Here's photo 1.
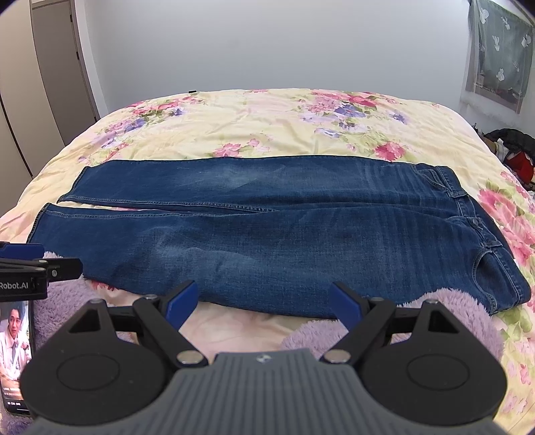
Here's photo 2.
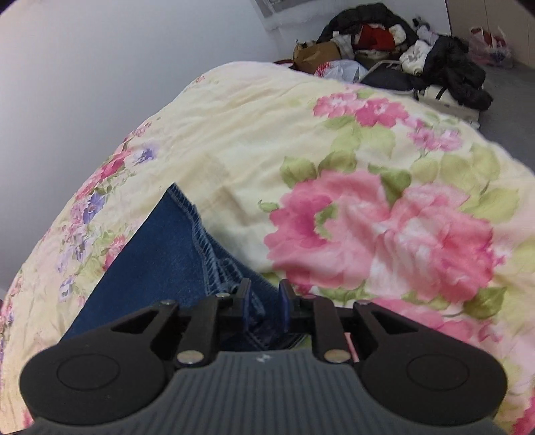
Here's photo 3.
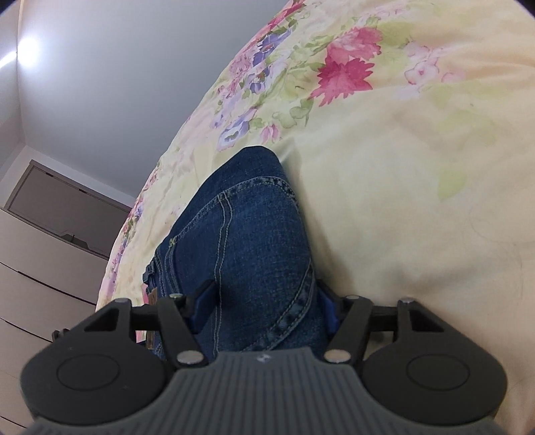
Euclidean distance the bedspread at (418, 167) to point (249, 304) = 4.4 inches
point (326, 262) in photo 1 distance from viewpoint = 14.0 inches
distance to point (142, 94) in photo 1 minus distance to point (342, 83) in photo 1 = 17.8 inches
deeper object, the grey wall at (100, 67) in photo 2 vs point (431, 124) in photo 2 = The grey wall at (100, 67) in photo 2
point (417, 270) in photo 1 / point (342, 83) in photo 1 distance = 78.7 inches
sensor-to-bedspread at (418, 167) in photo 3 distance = 4.2 inches
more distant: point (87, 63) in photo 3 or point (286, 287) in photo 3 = Point (87, 63) in photo 3
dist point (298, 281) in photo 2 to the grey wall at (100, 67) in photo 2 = 74.3 inches
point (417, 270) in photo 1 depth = 12.5 inches
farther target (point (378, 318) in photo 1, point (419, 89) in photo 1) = Point (419, 89) in photo 1
